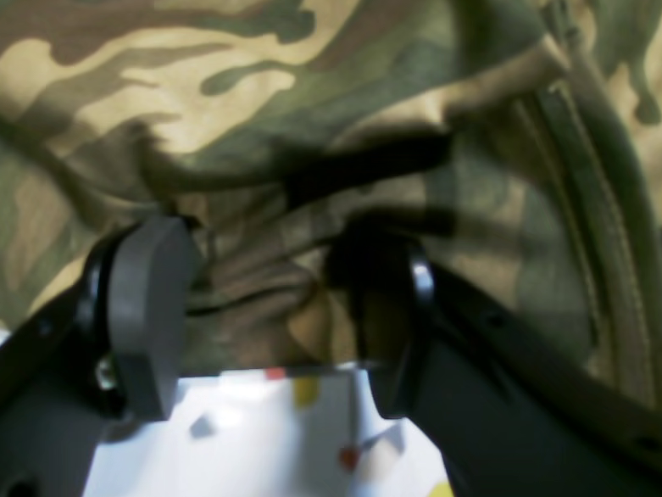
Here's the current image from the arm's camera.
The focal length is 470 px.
the spot at pixel (86, 329) depth (from camera) (centimetres) = 7.5
the spot at pixel (459, 336) camera range (centimetres) = 7.8
farther one between the spot at pixel (481, 321) and the spot at pixel (336, 418) = spot at pixel (336, 418)
the spot at pixel (390, 370) z distance from camera (centimetres) = 9.1
line length the spot at pixel (336, 418) to the spot at pixel (481, 321) (centimetres) = 6.6
the spot at pixel (90, 376) distance to camera (centimetres) = 7.7
the spot at pixel (196, 443) distance to camera (centimetres) = 12.2
